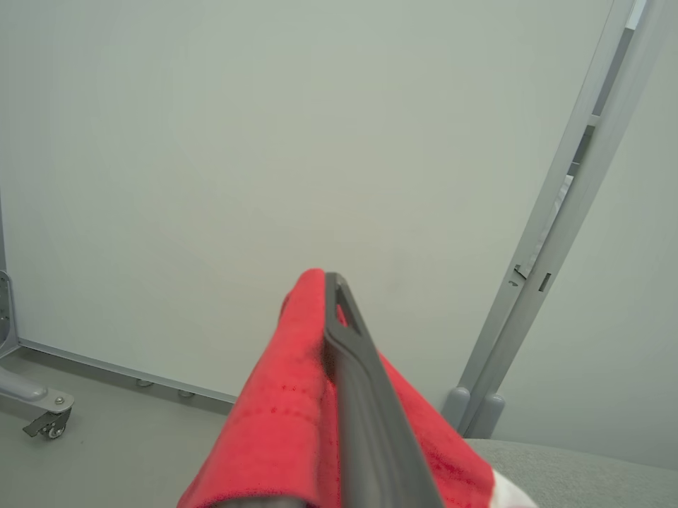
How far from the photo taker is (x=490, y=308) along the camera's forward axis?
25.42 inches

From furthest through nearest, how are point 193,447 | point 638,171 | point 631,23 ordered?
point 193,447 > point 638,171 > point 631,23

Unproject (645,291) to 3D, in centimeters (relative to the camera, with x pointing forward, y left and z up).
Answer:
(61.7, -52.7, -6.4)

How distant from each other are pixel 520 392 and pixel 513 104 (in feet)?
1.725

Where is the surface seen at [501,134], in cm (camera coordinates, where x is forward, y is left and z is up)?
(55.4, -25.2, 18.6)

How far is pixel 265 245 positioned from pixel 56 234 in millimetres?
420

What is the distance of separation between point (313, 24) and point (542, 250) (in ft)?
1.708

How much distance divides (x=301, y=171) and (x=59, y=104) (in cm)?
43.6

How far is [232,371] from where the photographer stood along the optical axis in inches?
27.72

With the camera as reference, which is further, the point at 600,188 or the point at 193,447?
the point at 193,447

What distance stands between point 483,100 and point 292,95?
0.293m

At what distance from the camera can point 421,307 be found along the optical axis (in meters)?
0.647

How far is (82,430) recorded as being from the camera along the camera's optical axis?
635mm

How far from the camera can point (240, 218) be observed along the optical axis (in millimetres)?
605

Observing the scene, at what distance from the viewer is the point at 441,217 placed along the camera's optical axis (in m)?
0.597

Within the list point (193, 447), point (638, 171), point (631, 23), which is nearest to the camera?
point (631, 23)

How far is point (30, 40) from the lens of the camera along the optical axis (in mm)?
508

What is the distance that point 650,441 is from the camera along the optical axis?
0.709m

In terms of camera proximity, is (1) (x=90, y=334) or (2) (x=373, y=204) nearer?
(2) (x=373, y=204)

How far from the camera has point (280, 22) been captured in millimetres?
500

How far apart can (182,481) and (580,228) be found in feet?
2.683

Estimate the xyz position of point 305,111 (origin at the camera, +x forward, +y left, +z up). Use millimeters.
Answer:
(545, 53, 227)
